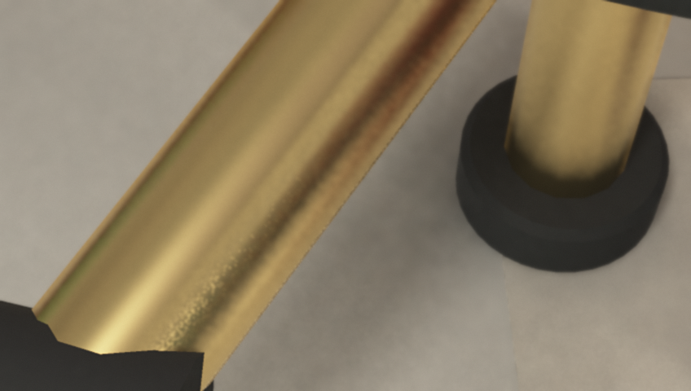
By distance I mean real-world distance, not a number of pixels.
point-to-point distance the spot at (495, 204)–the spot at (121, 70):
20.4 centimeters
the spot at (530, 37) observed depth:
62.4 centimeters
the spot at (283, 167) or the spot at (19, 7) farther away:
The spot at (19, 7)
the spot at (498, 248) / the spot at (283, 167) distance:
26.5 centimeters
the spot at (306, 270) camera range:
70.6 centimeters
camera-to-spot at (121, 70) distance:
76.4 centimeters
